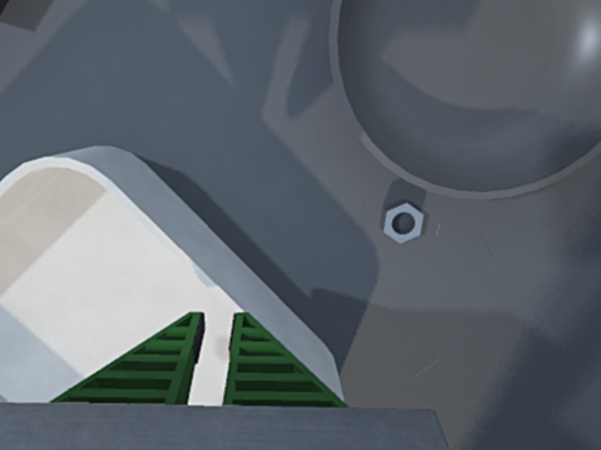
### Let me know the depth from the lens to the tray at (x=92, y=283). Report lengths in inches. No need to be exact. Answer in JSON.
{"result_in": 8}

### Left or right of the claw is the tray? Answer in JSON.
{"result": "left"}

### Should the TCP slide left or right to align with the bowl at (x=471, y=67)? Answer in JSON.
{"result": "right"}

